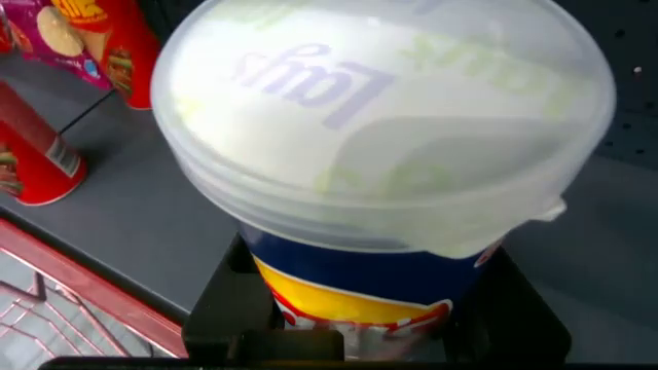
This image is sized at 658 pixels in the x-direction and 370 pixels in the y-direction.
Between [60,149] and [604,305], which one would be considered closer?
[604,305]

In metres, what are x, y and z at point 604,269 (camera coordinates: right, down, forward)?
(0.209, 0.063, 0.260)

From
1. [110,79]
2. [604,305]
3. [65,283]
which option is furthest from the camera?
[110,79]

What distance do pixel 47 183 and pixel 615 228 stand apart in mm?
486

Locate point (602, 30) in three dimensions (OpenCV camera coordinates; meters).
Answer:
(0.204, -0.118, 0.254)

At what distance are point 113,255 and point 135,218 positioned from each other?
3.6 cm

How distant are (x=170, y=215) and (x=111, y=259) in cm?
5.5

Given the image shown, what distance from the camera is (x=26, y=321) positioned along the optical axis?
1.097 meters

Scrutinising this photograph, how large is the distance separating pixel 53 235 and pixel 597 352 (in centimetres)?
42.4

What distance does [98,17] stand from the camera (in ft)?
0.964

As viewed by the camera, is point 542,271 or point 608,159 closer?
point 542,271

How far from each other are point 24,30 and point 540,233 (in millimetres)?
581

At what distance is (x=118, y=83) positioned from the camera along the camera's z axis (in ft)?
1.152

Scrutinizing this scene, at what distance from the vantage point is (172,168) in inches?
13.02

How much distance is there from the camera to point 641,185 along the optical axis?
12.02 inches

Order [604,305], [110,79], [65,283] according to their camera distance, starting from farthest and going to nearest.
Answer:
[110,79], [65,283], [604,305]

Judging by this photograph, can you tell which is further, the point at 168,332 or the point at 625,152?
the point at 625,152

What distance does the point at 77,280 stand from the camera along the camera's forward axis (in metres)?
0.279

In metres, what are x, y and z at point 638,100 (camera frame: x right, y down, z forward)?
(0.251, -0.071, 0.276)

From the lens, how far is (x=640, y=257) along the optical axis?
266 millimetres

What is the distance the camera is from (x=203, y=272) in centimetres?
26.6

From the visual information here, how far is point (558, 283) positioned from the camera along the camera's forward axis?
0.255m

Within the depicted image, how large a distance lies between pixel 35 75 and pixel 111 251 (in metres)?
0.331
